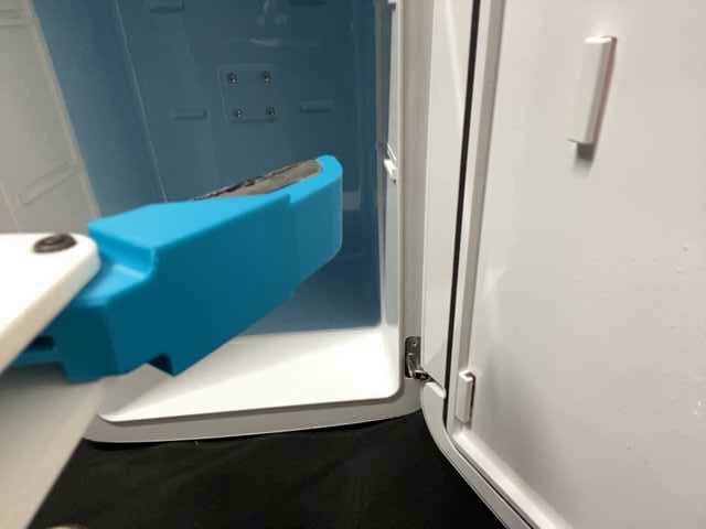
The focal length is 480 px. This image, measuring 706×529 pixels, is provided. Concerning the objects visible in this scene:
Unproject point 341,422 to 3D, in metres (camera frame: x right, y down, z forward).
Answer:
(-0.009, 0.112, 0.337)

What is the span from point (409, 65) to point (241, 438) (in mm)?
265

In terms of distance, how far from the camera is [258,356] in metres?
0.37

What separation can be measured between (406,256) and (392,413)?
0.12 metres

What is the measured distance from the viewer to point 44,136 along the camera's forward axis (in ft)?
0.98

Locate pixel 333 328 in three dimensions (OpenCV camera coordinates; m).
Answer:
(-0.016, 0.054, 0.391)

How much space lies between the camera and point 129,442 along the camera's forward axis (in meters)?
0.34

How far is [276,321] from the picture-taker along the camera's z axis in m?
0.39

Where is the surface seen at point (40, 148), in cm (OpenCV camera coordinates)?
(-18.9, -7.0, 29.4)

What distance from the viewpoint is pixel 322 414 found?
1.100ft

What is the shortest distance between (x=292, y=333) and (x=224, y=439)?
0.09 meters

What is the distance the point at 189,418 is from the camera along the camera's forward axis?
0.33m

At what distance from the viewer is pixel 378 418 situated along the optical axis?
338mm

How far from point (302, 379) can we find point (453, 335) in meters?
0.13

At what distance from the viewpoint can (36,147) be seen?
0.29 metres

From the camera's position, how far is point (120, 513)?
0.960 feet

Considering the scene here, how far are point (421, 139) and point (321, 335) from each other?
185mm

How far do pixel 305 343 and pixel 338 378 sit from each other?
46 mm
